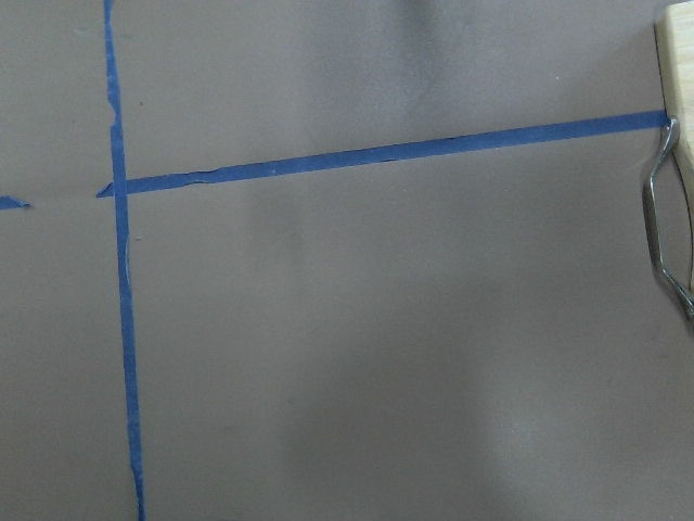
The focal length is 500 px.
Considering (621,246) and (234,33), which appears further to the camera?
(234,33)

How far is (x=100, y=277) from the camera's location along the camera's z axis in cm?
35.7

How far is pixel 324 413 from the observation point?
1.072 feet

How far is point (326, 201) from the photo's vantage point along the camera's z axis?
330mm

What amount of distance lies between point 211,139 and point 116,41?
105mm

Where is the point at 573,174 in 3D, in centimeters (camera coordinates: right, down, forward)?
(13.6, -5.1, 30.3)

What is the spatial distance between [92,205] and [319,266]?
17.2 centimetres

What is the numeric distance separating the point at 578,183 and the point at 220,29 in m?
0.257

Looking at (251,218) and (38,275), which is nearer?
(251,218)

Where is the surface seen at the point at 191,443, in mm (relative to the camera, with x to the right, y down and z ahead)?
(-107, 126, 342)

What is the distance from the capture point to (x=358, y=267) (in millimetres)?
325

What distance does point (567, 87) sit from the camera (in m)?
0.305

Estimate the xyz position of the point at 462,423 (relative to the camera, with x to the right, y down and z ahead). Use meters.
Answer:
(0.071, 0.102, 0.311)

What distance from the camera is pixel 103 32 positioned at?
0.362m

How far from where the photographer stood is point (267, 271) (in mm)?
336

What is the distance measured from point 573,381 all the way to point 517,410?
0.122 ft

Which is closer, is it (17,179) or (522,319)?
(522,319)

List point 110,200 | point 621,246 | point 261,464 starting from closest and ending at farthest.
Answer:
point 621,246, point 261,464, point 110,200

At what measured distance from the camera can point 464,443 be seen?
0.311 m

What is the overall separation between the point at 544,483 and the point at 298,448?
0.154m

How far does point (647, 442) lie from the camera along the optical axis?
0.960ft

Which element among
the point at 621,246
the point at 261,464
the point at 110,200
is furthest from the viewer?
the point at 110,200

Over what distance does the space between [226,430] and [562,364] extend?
22.1cm
